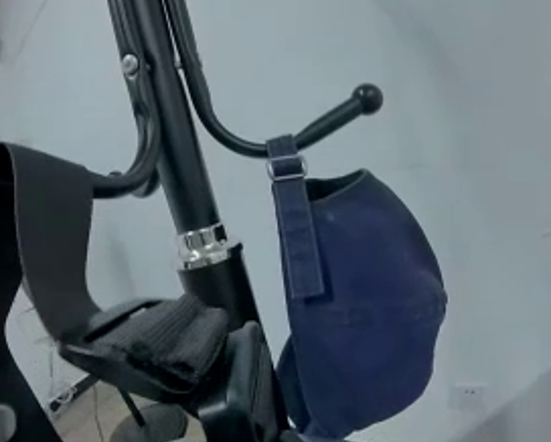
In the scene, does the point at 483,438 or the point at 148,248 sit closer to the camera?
the point at 483,438

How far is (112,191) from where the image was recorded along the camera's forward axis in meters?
0.140

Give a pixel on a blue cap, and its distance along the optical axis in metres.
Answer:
[365, 299], 0.166 metres

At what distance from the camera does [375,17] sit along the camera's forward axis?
61.4cm

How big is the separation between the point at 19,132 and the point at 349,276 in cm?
225.7

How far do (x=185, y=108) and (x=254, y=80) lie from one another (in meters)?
0.657

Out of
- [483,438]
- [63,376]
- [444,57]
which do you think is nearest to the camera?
[444,57]

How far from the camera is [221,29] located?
0.779 metres

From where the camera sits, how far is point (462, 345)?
0.673 meters

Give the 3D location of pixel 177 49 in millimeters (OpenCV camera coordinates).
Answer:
(-60, -111, 184)

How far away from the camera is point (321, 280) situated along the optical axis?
0.167 metres

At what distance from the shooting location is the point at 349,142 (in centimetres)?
70.6

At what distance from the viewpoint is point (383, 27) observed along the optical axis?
24.06 inches

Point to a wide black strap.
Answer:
(25,268)

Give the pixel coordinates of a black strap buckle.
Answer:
(146,343)

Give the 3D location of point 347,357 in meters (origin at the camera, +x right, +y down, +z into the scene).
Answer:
(0.043, 0.078, 0.165)

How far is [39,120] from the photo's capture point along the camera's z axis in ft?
4.698

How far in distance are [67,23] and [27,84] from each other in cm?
56.7

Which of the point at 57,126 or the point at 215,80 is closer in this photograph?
the point at 215,80

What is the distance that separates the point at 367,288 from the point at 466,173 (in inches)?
22.56
